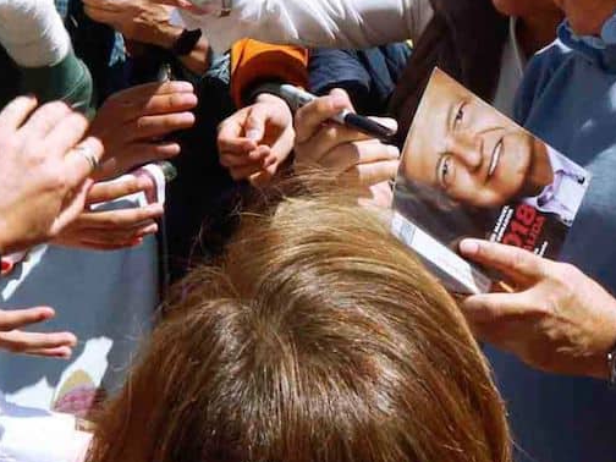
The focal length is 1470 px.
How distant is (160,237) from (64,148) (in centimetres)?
161

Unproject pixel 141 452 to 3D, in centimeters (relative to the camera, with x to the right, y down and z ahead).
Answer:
(-12, 16, 110)

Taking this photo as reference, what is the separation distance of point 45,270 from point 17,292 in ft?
0.23

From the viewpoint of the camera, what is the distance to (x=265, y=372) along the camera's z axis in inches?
42.6

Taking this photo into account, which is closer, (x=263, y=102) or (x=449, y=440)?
(x=449, y=440)

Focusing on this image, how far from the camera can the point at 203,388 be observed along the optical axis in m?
1.09

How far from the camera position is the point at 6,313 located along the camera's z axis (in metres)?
2.27

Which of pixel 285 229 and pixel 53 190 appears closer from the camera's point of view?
pixel 285 229

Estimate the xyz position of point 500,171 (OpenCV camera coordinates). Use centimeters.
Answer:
(24, -7, 179)

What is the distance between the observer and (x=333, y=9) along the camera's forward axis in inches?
105

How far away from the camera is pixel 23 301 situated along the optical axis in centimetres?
283

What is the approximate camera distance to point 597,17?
2.01 metres

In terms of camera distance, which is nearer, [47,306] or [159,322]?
[159,322]

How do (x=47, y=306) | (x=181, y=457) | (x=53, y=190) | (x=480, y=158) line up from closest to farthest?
1. (x=181, y=457)
2. (x=53, y=190)
3. (x=480, y=158)
4. (x=47, y=306)

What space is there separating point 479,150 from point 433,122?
2.9 inches

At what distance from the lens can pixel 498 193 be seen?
70.7 inches

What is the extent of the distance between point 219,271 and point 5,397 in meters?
1.52

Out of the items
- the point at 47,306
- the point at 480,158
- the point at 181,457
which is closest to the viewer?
the point at 181,457

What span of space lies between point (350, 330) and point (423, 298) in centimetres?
9

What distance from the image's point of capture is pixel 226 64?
3.41 metres

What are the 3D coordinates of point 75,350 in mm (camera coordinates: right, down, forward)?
(-449, 230, 2889)

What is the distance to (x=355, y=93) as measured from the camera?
3.14m

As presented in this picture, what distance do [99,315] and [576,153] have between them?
1.28 meters
